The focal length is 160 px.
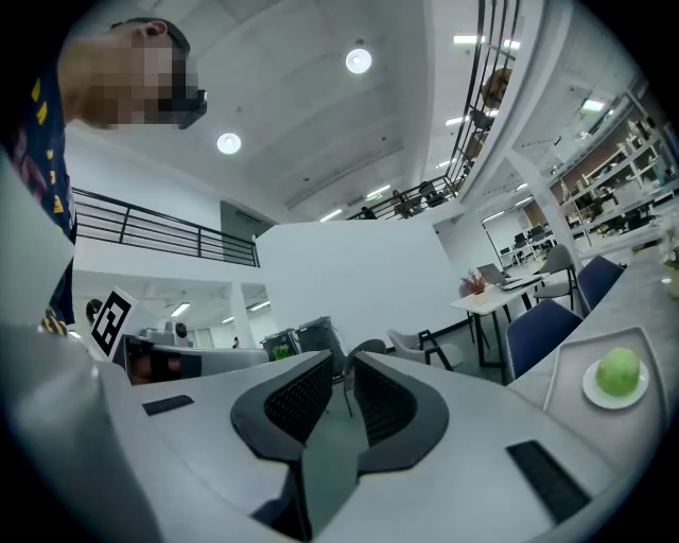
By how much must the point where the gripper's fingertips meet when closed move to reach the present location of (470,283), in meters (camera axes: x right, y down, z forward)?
(1.003, 0.005, 0.934)

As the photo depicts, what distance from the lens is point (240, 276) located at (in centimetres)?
344.2

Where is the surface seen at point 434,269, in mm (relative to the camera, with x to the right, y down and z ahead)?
(1742, -115, 2750)

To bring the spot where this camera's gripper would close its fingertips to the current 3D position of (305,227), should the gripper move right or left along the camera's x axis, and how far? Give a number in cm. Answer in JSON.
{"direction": "left", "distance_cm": 81.4}

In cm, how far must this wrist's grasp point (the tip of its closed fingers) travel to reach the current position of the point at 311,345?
287.0

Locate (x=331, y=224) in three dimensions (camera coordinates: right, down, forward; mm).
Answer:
(-200, -1116, 3365)

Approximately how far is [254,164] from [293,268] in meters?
3.763

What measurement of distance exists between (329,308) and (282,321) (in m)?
1.218

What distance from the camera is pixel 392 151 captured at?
5.158 metres

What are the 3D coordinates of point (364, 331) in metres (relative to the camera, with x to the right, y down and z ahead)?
(0.445, 1.045, 2.928)

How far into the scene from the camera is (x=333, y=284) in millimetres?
3191

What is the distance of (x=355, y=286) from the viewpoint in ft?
10.061

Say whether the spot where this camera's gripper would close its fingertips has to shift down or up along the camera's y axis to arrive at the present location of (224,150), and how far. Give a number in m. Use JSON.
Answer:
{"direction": "up", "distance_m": 2.860}

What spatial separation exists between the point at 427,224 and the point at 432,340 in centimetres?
236.9

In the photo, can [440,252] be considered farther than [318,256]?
No

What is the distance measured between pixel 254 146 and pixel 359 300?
5.105 metres

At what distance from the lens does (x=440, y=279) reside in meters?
2.707

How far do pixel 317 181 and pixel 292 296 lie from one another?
15.655 ft

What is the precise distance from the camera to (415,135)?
13.394 ft

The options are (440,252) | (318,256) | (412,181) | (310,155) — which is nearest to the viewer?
(440,252)

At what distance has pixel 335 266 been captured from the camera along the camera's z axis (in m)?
3.222

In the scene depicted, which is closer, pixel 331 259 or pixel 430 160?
pixel 331 259

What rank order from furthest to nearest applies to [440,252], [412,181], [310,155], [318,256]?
[412,181], [310,155], [318,256], [440,252]

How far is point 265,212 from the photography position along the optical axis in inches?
206.06

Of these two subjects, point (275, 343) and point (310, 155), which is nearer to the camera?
point (275, 343)

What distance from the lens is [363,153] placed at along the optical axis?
5065 millimetres

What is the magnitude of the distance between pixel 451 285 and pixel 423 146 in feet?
16.391
